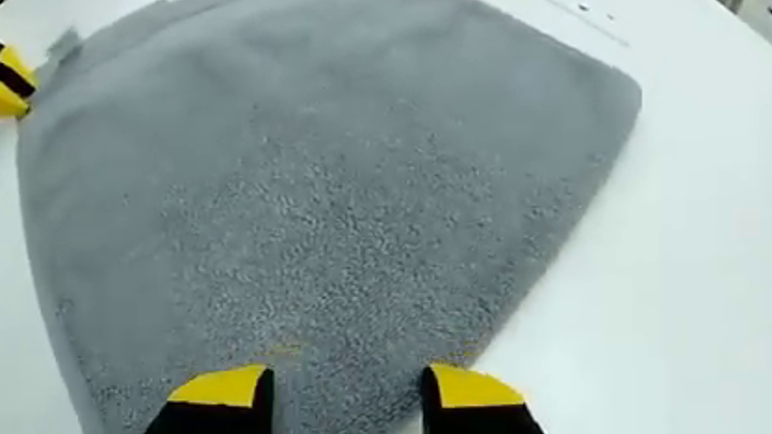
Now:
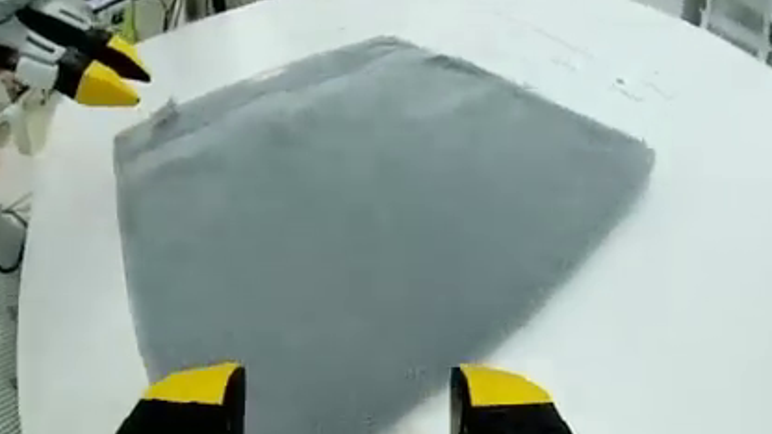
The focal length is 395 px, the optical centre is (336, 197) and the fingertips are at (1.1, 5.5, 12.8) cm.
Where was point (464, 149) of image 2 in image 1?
[428, 76]
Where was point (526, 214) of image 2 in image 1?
[507, 163]
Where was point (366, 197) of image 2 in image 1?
[314, 137]
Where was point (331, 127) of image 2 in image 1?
[266, 49]
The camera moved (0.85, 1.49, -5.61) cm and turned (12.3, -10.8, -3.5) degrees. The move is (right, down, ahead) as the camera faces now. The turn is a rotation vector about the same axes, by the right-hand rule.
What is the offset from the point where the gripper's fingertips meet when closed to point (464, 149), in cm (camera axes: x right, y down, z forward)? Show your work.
Match in image 1: (428, 76)
Lens distortion: small
Corrected for the turn = (428, 76) rotated by (-12.3, 10.8, 3.5) degrees = (511, 168)
Shift in x = 511 - 464 = 47 px
Pixels from centre = 511 - 336 = 175 px
Depth = (focal length · move right - pixels from centre · move ahead) / shift = (395 · 0.85 - 175 · (-5.61)) / 47 = (335.75 - (-981.75)) / 47 = 1317.5 / 47 = 28.0 cm
Right of the camera ≈ 9.6 cm
Down from the camera ≈ -3.6 cm
Offset = (right, down, depth) - fingertips = (9.6, -3.6, 28.0) - (1.1, 5.5, 12.8) = (8.5, -9.1, 15.2) cm
Would closing now pinch that exact spot? no
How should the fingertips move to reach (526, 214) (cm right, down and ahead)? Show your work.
Match in image 1: (507, 163)
Lens distortion: noticeable, but triangulation still works here
Corrected for the turn = (507, 163) rotated by (-12.3, 10.8, 3.5) degrees = (606, 264)
Shift in x = 606 - 526 = 80 px
Pixels from centre = 606 - 336 = 270 px
Depth = (focal length · move right - pixels from centre · move ahead) / shift = (395 · 0.85 - 270 · (-5.61)) / 80 = (335.75 - (-1514.7)) / 80 = 1850.45 / 80 = 23.1 cm
Right of the camera ≈ 12.1 cm
Down from the camera ≈ 1.1 cm
Offset = (right, down, depth) - fingertips = (12.1, 1.1, 23.1) - (1.1, 5.5, 12.8) = (11.0, -4.4, 10.3) cm
Would closing now pinch that exact spot? no
